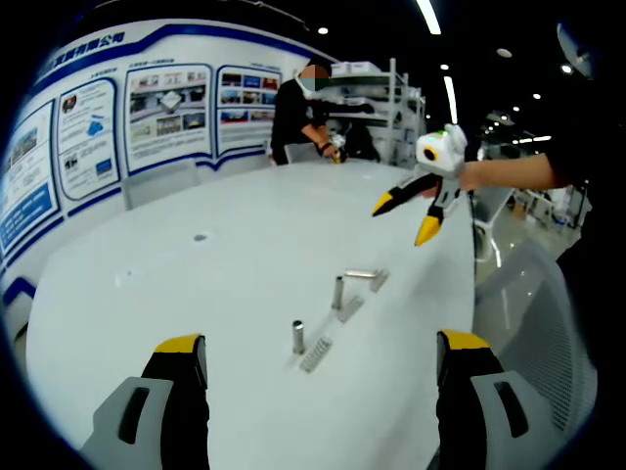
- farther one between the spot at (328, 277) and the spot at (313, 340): spot at (328, 277)
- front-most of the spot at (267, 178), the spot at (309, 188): spot at (309, 188)
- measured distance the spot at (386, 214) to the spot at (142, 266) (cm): 69.9
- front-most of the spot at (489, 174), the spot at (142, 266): spot at (489, 174)
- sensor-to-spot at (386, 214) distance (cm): 63.5
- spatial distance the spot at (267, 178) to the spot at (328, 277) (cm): 78.5
